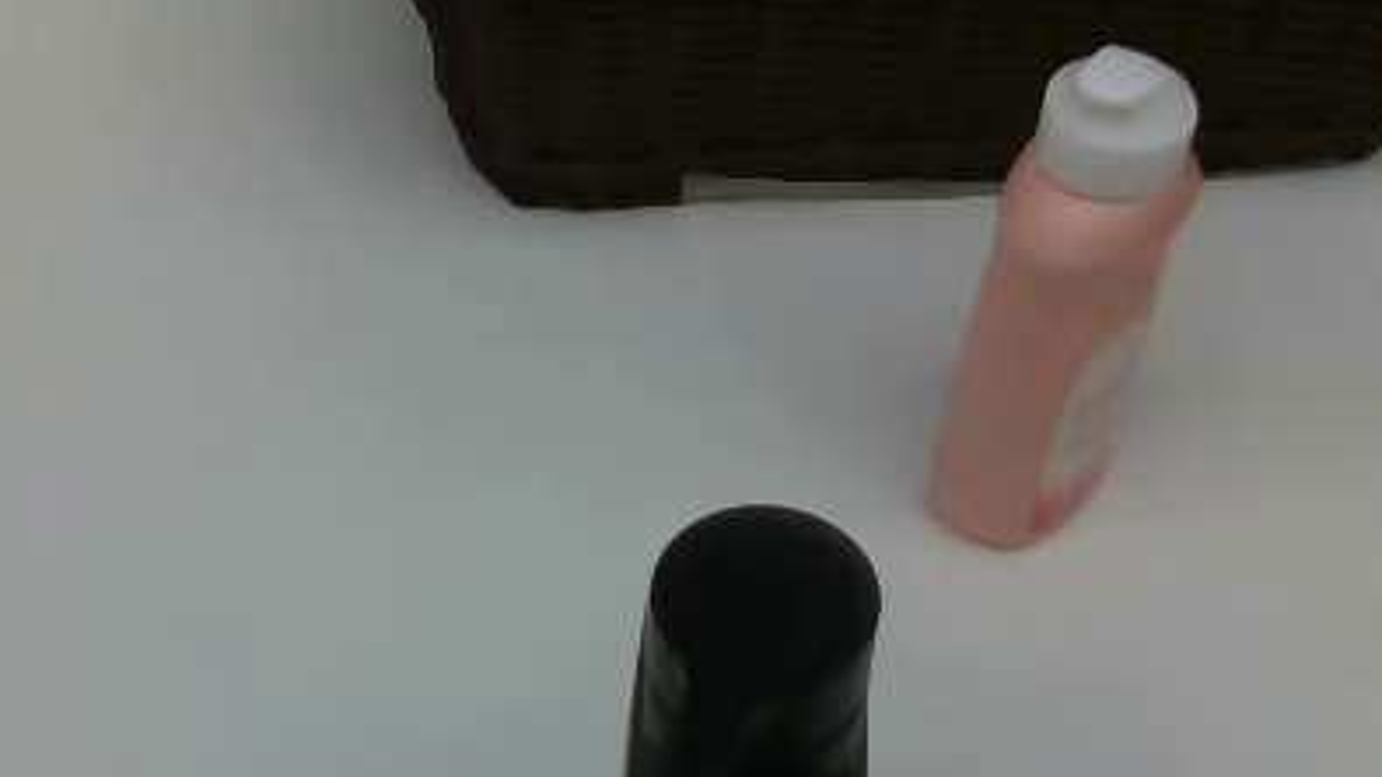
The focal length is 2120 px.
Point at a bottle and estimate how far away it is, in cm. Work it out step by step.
Location: (1100, 194)
Edges: (988, 273), (1144, 325)
Apparent size = sqrt((1144 - 988)^2 + (325 - 273)^2) = 164 px
True size ≈ 3.1 cm
Depth = focal length * true size / apparent size = 2120 * 3.1 / 164 = 40.1 cm
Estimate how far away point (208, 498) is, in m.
0.479
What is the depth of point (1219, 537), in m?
0.474
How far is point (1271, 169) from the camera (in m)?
0.546
